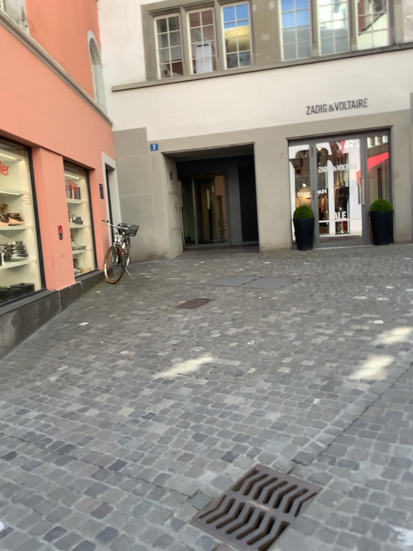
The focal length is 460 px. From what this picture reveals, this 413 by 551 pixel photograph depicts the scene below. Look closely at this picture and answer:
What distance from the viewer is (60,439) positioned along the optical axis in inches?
111

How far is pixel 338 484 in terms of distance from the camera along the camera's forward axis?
84.7 inches

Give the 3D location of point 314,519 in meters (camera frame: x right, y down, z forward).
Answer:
(0.46, 1.04, 1.95)

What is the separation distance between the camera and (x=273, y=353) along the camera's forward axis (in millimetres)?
3928

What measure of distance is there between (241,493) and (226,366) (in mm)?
1602

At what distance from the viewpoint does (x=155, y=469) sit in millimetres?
2418

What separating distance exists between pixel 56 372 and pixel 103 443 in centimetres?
145

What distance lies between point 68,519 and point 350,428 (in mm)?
1566

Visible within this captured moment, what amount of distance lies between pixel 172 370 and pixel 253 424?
3.82ft

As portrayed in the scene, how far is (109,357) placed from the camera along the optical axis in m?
4.25

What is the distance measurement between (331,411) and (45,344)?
315 cm

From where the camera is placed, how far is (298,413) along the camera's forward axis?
285 centimetres

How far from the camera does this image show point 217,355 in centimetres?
402

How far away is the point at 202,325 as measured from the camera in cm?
494

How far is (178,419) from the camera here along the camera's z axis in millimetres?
2939

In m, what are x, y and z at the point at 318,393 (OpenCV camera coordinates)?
(0.75, 0.81, 3.08)

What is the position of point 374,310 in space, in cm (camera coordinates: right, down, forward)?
(178, 38, 486)
